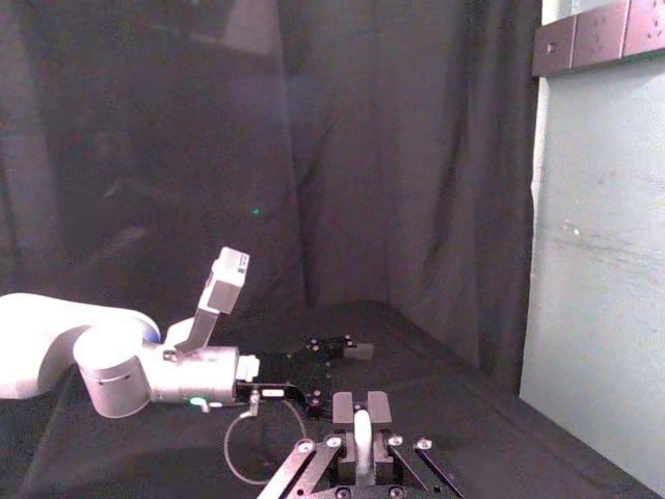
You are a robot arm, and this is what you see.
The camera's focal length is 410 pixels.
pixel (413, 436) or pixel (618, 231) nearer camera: pixel (413, 436)
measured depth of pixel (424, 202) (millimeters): 896
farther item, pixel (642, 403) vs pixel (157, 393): pixel (642, 403)
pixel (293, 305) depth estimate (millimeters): 921
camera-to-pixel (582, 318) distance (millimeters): 806
